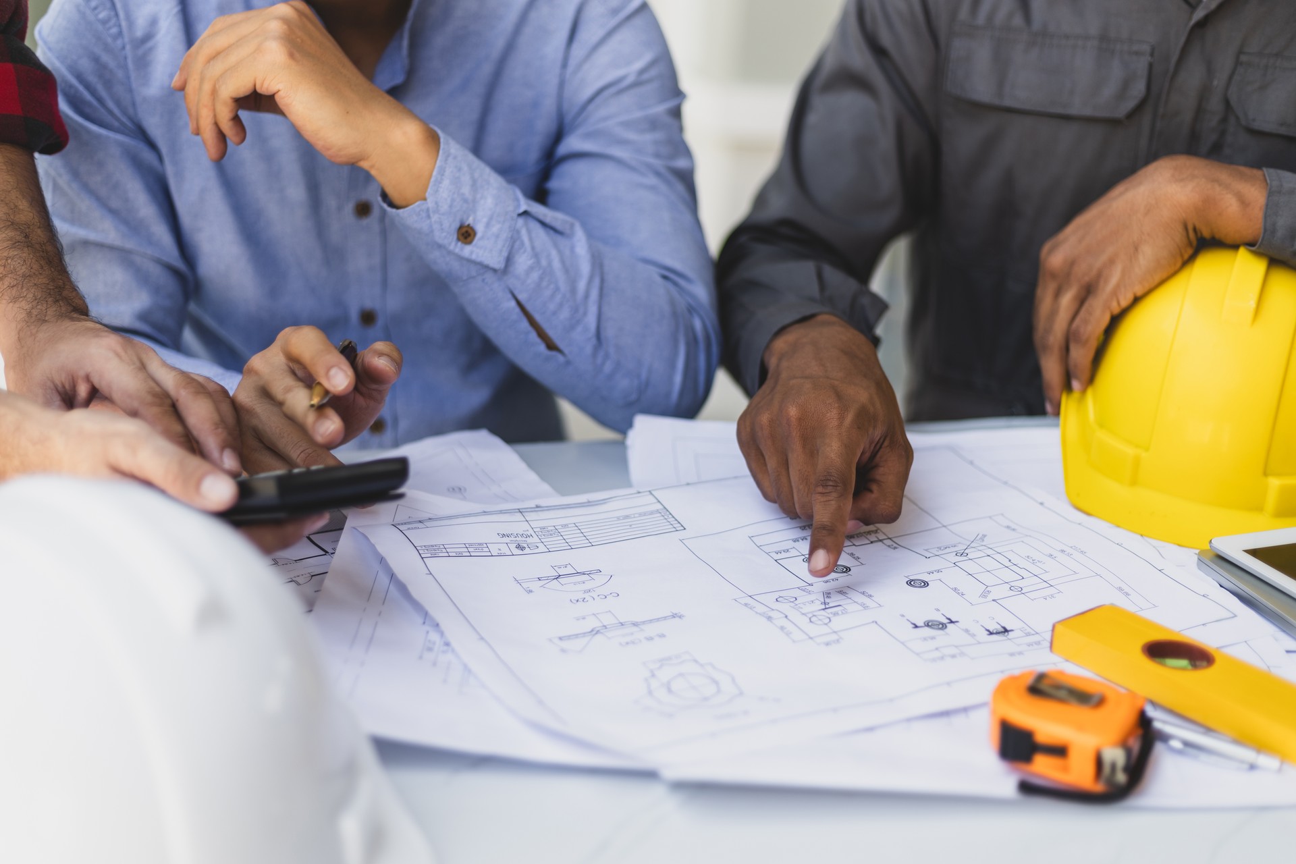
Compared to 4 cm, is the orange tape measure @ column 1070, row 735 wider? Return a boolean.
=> true
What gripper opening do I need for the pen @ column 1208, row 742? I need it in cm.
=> 1.1
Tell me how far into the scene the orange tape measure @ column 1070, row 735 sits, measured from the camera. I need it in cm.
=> 66.8
